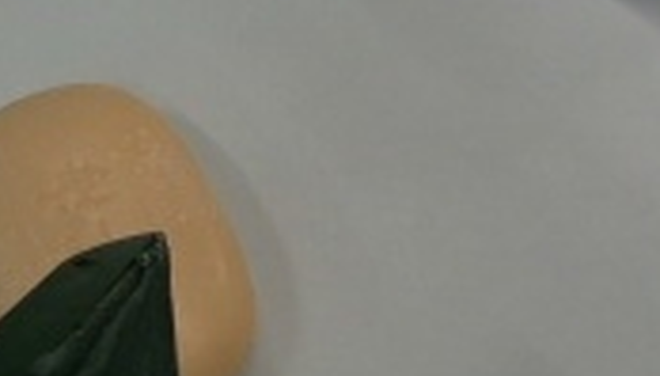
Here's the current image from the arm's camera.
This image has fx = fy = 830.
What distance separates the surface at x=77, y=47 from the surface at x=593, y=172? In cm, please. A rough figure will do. 15 cm.
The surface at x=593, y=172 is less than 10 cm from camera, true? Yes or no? No.
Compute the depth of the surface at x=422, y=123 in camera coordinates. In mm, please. 237 mm.
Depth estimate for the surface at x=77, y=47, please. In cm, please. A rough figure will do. 25 cm.
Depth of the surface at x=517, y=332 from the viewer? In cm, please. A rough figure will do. 21 cm.
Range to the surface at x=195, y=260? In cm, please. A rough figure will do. 19 cm.
